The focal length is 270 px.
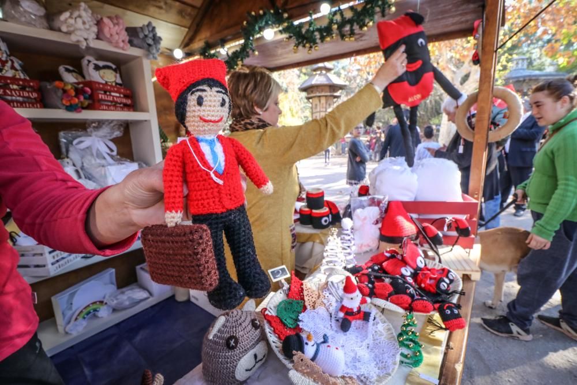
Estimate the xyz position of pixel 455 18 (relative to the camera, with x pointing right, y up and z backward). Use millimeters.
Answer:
(894, 933, -1449)

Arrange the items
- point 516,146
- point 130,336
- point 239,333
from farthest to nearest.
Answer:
point 516,146
point 130,336
point 239,333

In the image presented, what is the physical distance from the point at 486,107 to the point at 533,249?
2.51ft

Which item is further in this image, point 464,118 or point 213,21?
point 213,21

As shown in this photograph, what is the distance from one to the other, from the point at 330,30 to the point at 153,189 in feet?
4.63

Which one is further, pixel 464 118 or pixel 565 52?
pixel 565 52

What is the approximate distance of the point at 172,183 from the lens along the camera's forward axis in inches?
18.3

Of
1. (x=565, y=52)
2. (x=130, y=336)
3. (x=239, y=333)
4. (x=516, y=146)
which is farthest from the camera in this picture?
(x=565, y=52)

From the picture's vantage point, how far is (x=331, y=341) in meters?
0.62

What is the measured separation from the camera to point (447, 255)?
1.12 meters

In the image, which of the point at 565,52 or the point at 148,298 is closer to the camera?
the point at 148,298

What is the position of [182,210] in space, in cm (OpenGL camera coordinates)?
(-18, -3, -46)

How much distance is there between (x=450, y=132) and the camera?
16.6ft

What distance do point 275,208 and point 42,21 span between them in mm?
1366

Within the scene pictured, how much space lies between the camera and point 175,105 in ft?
1.72

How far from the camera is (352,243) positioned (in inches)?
43.1

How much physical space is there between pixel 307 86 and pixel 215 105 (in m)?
4.34

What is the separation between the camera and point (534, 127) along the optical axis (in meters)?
2.49

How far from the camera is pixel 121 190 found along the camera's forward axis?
18.9 inches

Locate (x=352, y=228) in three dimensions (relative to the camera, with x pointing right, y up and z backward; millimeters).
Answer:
(288, -160, -1214)

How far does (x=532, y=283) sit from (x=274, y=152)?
1.50 meters

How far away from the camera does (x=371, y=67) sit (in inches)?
178

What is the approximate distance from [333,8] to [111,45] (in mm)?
1209
